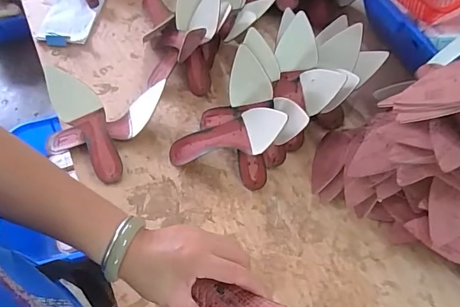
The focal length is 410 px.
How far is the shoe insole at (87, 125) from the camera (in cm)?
83.3
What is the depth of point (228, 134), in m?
0.727
